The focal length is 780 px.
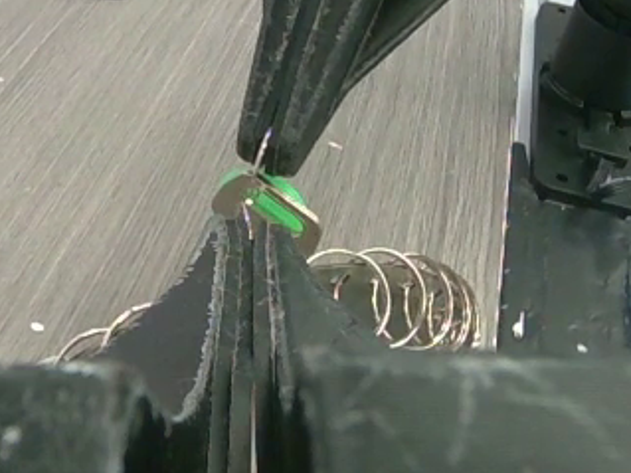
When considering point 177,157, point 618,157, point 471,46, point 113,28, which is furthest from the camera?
point 471,46

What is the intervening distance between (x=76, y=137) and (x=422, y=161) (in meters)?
0.186

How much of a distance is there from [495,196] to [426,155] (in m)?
0.044

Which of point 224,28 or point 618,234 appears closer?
point 618,234

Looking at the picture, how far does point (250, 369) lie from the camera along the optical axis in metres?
0.084

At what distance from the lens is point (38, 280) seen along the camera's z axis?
33.9 cm

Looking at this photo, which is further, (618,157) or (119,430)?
(618,157)

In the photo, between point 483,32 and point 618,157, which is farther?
point 483,32

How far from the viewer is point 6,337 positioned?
0.318 metres

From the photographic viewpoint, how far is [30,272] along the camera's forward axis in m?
0.341

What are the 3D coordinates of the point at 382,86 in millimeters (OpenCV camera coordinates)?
(41, -91, 468)

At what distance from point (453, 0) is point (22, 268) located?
35.8 centimetres

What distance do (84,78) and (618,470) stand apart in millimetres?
437

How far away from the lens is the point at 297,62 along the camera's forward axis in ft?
0.479

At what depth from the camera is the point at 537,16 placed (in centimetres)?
53.8

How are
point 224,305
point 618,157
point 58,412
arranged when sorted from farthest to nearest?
point 618,157, point 224,305, point 58,412

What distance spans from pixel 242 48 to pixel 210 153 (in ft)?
0.323

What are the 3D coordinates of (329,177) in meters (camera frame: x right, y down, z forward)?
(0.007, -0.031, 0.408)

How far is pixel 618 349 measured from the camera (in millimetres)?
361

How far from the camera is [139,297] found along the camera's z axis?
34.1cm

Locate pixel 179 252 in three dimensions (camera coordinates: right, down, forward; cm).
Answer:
(-6.3, 0.7, 36.1)

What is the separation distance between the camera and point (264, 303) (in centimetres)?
10.2

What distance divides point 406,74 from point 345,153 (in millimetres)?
88
